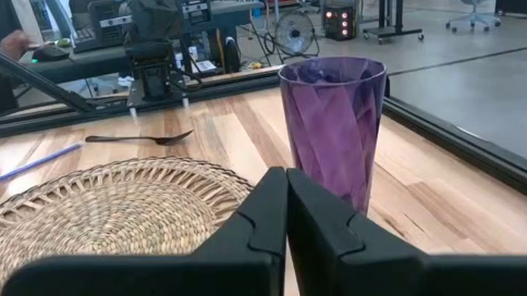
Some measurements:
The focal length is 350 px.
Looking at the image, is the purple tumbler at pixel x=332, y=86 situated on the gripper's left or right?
Right
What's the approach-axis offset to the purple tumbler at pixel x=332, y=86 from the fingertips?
6.3 in
